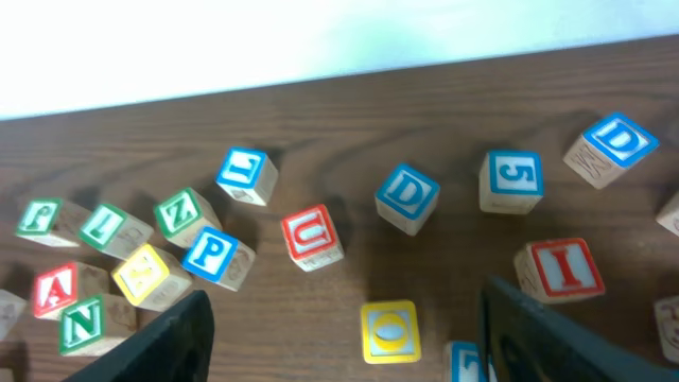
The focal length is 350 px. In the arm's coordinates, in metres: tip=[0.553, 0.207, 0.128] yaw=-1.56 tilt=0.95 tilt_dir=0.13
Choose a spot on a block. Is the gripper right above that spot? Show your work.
Block: at (613, 144)
Spot straight below the gripper: (367, 347)
Offset right in the image ~ 0.153 m
Offset up in the image ~ 0.108 m
Image right, in the arm's axes = (cos(yaw), sin(yaw)) = (cos(-1.56), sin(-1.56)) = (0.011, -1.000)
Image up, in the arm's axes = (-sin(yaw), cos(yaw)) = (1.000, 0.011)
Move = offset right * image right + offset up * image up = 0.153 * (0.011, -1.000) + 0.108 * (1.000, 0.011) = (0.110, -0.152) m
Target = tip + move = (0.553, 0.207) + (0.110, -0.152) = (0.663, 0.055) m
Length of the move = sqrt(0.110**2 + (-0.152)**2) = 0.188 m
Lined up (within 0.02 m)? 0.188 >= 0.02, so no
